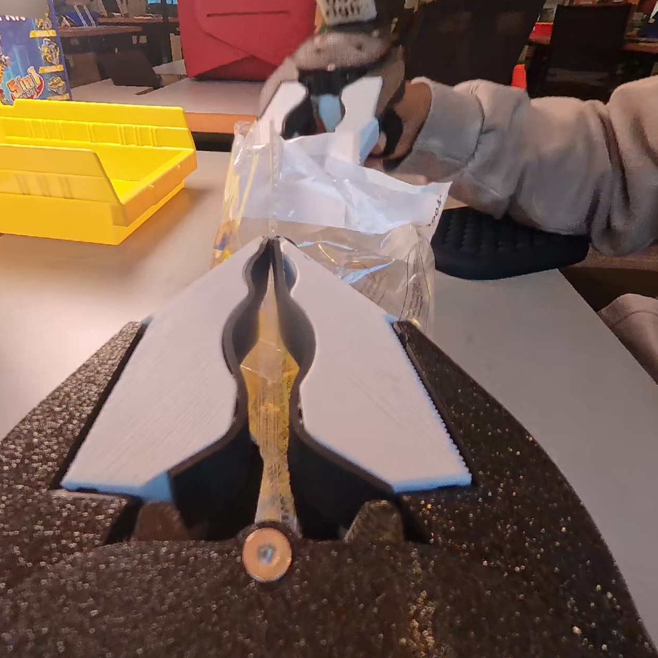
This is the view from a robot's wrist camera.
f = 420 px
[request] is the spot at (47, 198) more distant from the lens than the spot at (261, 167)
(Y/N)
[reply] Y.
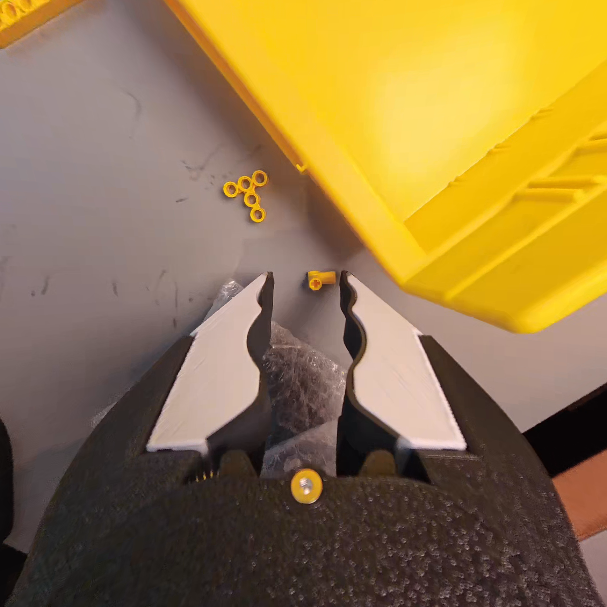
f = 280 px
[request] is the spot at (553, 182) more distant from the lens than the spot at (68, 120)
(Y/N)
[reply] N.
